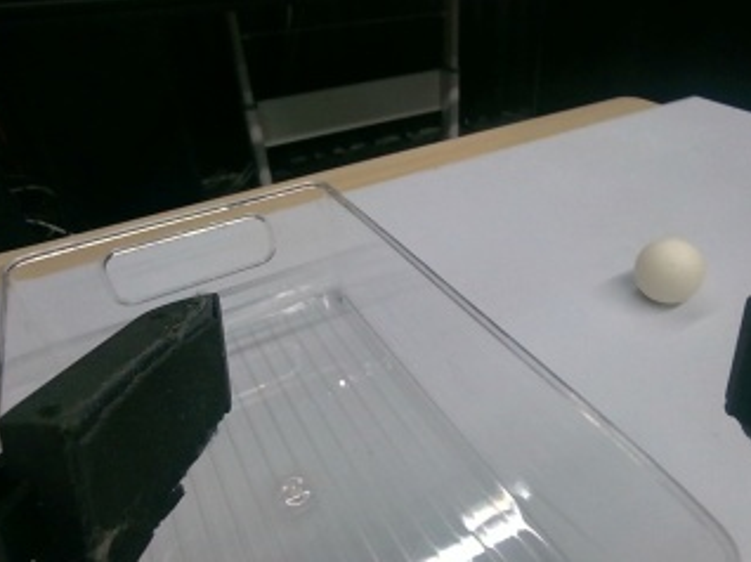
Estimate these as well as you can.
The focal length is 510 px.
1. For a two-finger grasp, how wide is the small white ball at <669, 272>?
The true width of the small white ball at <669, 272> is 4 cm.
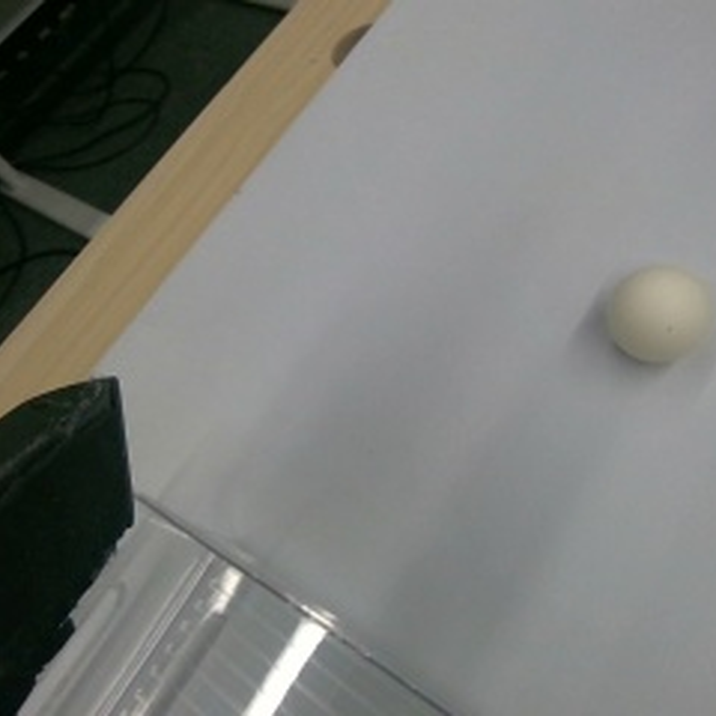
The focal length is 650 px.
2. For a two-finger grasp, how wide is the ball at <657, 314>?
The true width of the ball at <657, 314> is 4 cm.
